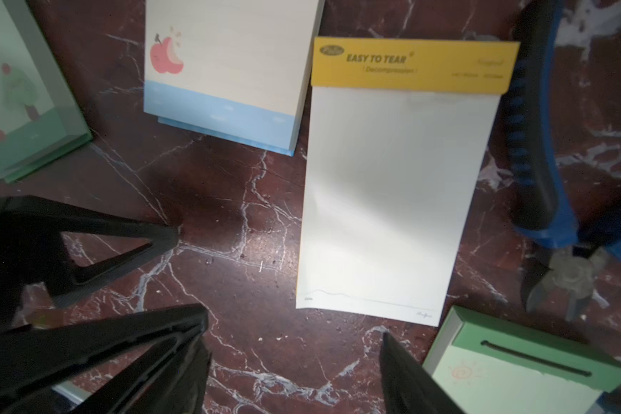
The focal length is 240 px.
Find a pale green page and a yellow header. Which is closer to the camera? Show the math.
Pale green page: pixel (504, 395), depth: about 16.3 cm
Yellow header: pixel (438, 66), depth: about 12.0 cm
Compare the depths: 12.0 < 16.3
Answer: yellow header
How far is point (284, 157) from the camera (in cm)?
15.5
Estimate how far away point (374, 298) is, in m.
0.17
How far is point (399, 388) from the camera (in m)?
0.08
